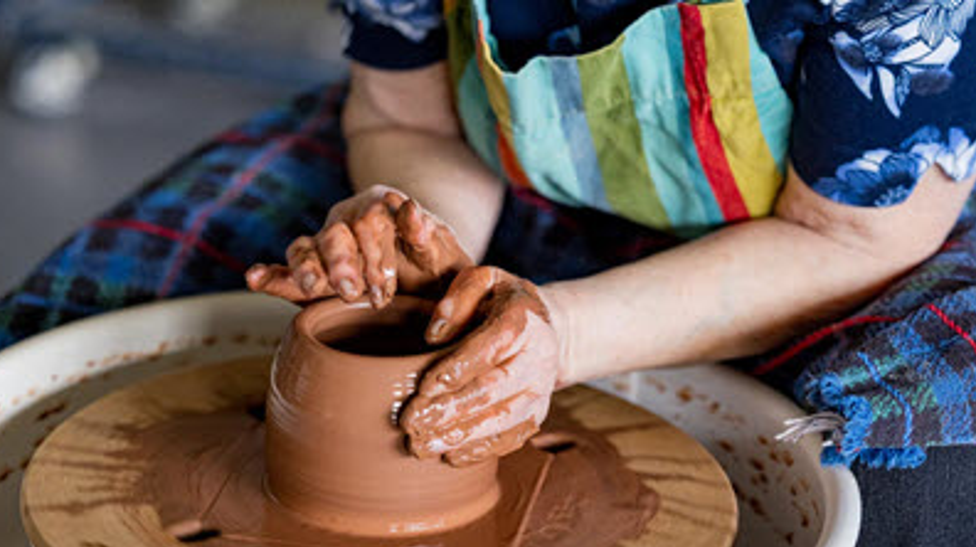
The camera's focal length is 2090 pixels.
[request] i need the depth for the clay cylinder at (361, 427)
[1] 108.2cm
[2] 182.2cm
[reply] 1
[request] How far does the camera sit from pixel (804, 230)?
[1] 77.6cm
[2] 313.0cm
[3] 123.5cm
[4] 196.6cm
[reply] 3
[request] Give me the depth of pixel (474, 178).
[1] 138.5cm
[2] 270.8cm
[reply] 1
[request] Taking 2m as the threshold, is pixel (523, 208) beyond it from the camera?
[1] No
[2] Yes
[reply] 1
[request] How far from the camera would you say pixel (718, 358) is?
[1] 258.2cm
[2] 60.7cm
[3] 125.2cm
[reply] 3
